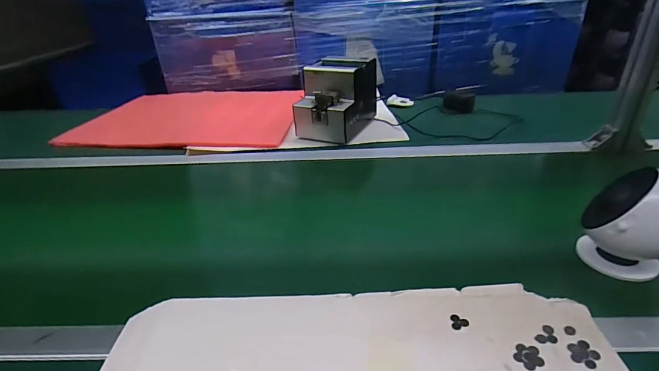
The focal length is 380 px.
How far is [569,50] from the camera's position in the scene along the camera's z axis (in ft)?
3.688

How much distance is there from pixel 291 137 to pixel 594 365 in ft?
2.206

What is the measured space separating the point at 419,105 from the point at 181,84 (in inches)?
27.88

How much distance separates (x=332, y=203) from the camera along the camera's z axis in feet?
4.110

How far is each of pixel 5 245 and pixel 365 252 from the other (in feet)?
4.721

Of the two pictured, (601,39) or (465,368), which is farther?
(601,39)

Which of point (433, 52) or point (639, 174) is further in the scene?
point (433, 52)

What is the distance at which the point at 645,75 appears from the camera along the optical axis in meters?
0.688

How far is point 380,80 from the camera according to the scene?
1173 mm

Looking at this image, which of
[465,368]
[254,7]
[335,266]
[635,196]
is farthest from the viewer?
[335,266]

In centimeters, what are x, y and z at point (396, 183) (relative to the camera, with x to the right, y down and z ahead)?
(20.8, -0.6, 119.8)

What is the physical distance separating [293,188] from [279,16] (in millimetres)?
523

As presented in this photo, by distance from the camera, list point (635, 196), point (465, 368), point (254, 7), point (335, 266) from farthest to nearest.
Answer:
point (335, 266) > point (254, 7) > point (635, 196) > point (465, 368)

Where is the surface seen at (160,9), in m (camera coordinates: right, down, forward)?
(-0.482, -0.502, 1.094)

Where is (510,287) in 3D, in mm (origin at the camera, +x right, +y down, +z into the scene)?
(204, 116, 434)

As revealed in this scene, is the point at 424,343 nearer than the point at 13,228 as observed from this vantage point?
Yes

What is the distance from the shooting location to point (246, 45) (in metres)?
1.133

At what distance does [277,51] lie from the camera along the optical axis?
3.758ft

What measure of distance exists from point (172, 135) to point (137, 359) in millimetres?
876

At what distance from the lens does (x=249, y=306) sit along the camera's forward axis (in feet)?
1.416

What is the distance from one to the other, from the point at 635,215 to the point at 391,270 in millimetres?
839

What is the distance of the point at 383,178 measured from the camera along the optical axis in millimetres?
1203

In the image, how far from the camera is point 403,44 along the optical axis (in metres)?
1.137
